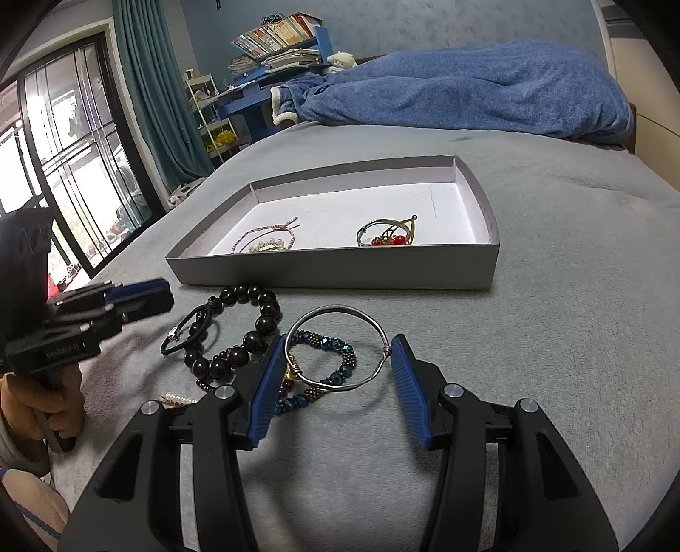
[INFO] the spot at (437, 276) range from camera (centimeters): 15.8
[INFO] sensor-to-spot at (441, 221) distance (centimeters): 22.4
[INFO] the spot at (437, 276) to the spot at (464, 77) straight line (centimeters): 90.5
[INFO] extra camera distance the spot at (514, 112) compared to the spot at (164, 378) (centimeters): 38.8
